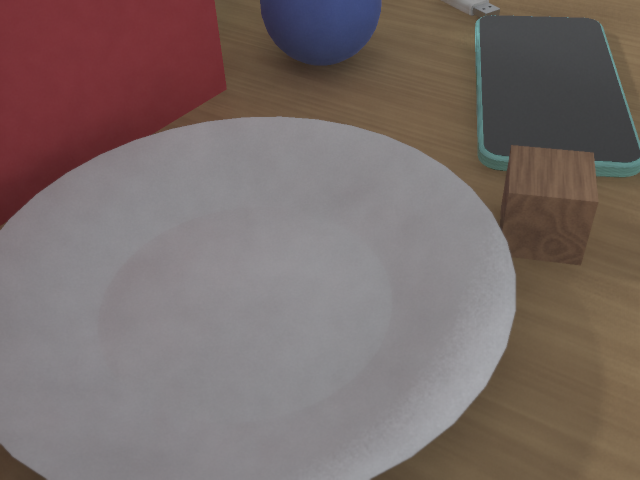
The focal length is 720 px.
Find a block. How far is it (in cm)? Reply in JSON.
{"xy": [548, 203], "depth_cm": 26.7}
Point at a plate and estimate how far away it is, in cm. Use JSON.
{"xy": [247, 306], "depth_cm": 26.8}
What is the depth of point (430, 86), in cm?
39.1
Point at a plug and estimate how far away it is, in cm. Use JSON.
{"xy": [474, 7], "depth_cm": 44.9}
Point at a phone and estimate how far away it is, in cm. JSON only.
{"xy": [551, 92], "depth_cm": 36.6}
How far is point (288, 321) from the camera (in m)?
0.262
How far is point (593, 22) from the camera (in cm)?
42.3
